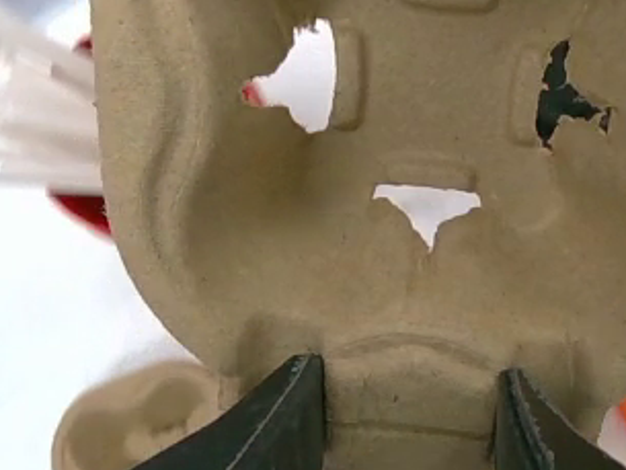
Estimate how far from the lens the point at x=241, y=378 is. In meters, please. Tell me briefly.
Estimated at 0.149 m.
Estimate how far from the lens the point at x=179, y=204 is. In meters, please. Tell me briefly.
Estimated at 0.139 m.
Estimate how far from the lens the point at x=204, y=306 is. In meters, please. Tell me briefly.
Estimated at 0.144 m.
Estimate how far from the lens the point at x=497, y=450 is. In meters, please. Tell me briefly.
Estimated at 0.126 m.
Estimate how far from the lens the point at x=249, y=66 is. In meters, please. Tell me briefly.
Estimated at 0.145 m.
